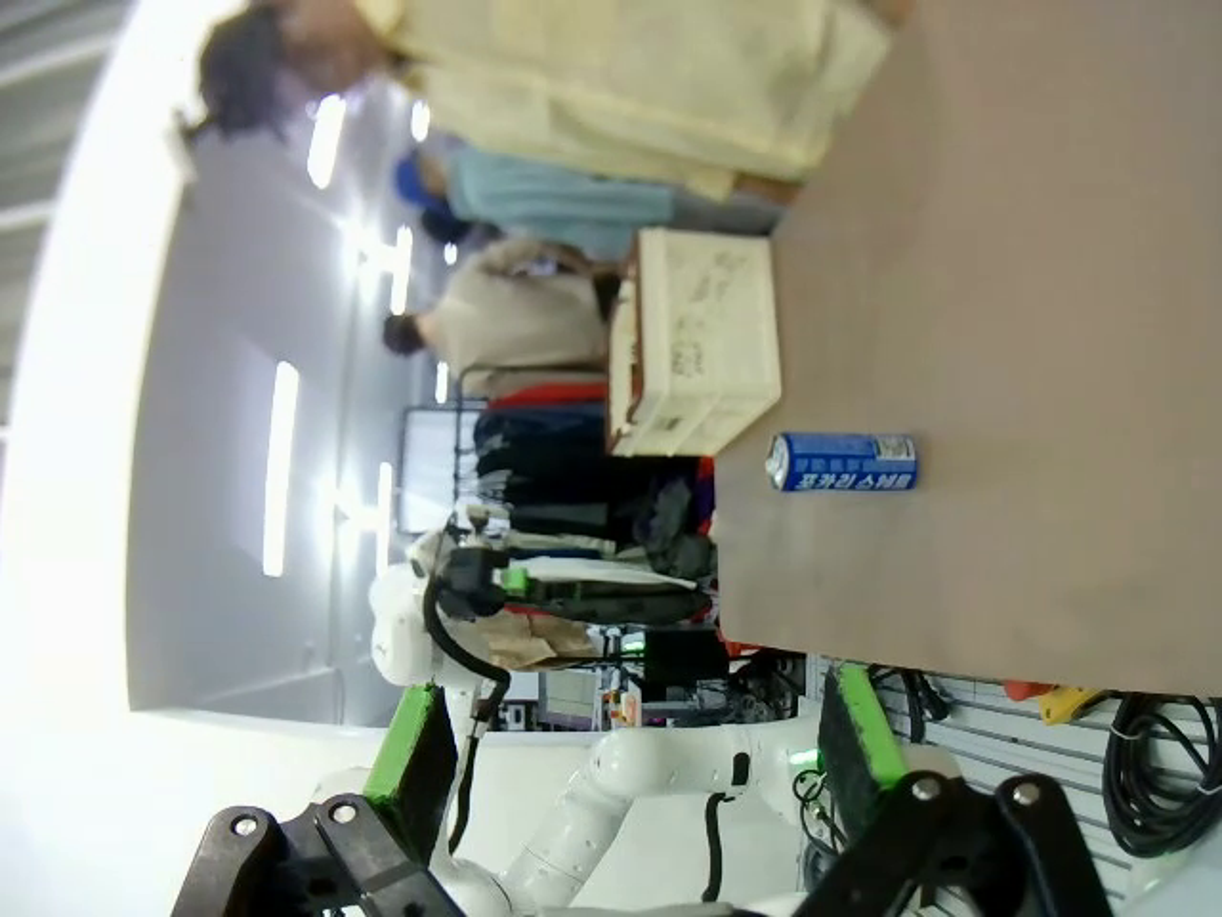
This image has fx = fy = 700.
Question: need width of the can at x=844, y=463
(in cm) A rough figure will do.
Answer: 5 centimetres wide.

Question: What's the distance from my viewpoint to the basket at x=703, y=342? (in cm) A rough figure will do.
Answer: The camera is 91 centimetres from the basket at x=703, y=342.

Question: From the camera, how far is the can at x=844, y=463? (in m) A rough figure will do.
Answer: 0.58 metres or so.

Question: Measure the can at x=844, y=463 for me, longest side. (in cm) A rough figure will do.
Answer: It measures roughly 14 centimetres.

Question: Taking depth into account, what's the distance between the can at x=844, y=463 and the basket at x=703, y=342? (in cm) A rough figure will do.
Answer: Roughly 38 centimetres.

